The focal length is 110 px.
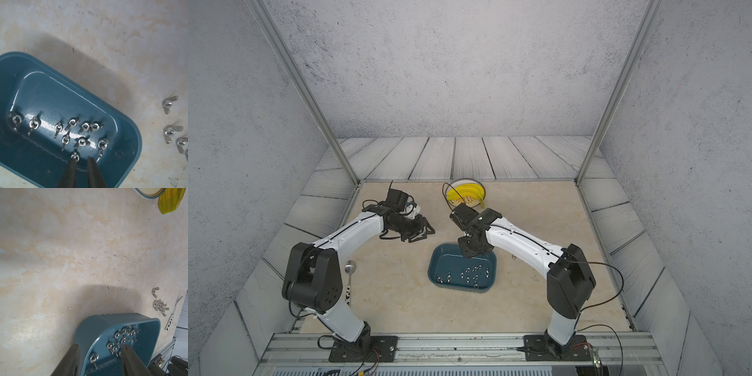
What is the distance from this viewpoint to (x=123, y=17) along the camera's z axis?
0.642ft

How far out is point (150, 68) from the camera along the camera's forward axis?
0.691 feet

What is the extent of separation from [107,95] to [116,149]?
0.328 feet

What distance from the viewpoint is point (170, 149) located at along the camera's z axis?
0.769 feet

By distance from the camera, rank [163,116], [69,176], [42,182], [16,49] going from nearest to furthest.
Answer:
[69,176] → [42,182] → [16,49] → [163,116]

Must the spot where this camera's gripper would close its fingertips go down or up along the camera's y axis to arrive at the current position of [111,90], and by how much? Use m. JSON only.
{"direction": "up", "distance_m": 0.060}

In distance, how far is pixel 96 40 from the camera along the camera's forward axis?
0.197 metres

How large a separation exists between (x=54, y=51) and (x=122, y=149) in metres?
0.211

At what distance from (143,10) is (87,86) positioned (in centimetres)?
15.5

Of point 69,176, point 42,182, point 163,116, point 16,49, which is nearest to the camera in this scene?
point 69,176

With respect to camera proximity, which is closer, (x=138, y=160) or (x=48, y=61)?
(x=48, y=61)

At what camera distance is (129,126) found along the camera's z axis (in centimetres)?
17.1

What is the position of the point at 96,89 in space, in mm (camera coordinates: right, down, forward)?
(4, -9, 209)

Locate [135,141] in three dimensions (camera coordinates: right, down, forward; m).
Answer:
(0.064, 0.070, 0.172)

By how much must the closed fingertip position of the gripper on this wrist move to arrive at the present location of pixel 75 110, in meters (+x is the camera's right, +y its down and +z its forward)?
(-0.032, -0.022, 0.116)

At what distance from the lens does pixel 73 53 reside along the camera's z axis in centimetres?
19.7

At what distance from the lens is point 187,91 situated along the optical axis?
221 millimetres

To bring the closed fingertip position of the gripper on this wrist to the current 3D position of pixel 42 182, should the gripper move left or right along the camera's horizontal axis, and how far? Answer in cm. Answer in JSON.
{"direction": "left", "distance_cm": 8.2}

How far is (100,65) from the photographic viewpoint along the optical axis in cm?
20.4

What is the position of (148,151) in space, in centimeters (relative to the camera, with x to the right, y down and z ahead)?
(11.4, 11.4, 23.3)

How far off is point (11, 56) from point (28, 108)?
107 mm

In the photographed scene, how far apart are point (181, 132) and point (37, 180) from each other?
0.931 ft

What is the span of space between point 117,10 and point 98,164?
277 mm

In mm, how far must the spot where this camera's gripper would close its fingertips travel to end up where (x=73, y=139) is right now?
132

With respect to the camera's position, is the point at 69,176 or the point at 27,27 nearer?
the point at 69,176

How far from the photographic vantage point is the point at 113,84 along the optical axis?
0.210 meters
